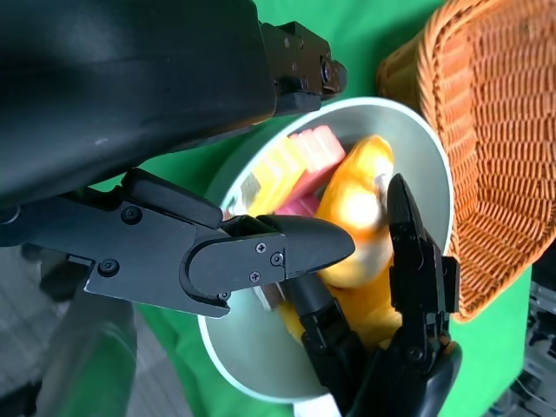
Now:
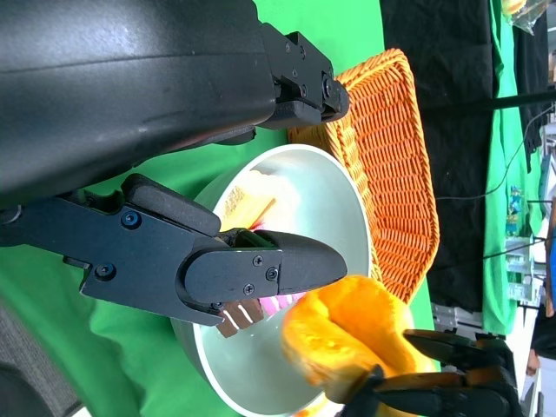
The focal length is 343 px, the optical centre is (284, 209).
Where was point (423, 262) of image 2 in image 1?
[527, 253]
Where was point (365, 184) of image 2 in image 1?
[471, 145]
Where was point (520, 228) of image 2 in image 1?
out of view
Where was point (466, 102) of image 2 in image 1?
out of view
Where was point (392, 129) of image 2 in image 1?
[528, 76]
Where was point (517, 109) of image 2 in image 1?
out of view
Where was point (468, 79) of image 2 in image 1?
out of view
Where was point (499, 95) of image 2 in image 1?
out of view
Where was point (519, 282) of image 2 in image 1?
out of view
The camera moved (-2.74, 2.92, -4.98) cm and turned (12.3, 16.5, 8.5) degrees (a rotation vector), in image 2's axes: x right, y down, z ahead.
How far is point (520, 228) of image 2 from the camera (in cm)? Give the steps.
Same point in image 1: out of view, so can't triangulate
Depth by eye ≈ 96.1 cm
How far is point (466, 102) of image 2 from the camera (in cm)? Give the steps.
Same point in image 1: out of view, so can't triangulate
Depth by eye ≈ 79.1 cm
